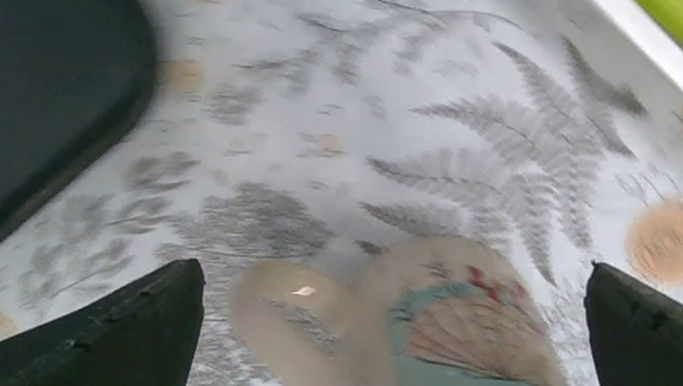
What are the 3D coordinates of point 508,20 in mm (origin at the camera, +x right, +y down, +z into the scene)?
(69, -71, 267)

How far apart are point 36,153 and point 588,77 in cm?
23.5

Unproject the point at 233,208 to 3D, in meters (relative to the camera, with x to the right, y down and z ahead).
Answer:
(-0.047, 0.007, 0.294)

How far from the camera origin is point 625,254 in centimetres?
29.0

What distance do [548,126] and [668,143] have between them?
54 millimetres

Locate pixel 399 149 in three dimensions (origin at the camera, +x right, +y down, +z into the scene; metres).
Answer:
(0.025, -0.018, 0.283)

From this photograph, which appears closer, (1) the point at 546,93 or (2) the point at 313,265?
(1) the point at 546,93

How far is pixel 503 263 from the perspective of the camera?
28.2cm

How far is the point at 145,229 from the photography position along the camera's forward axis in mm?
298

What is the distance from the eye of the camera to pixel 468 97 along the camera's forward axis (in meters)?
0.28

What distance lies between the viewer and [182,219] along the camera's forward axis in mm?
296

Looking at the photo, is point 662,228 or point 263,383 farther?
point 263,383

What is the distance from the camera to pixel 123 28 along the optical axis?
0.885 ft

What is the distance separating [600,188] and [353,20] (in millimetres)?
129

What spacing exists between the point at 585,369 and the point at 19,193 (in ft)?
0.87

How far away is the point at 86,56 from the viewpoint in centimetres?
27.8

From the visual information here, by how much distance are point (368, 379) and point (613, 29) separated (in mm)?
173

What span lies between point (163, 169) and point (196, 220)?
0.03 m

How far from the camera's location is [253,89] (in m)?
0.28

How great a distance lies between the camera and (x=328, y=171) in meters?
0.29
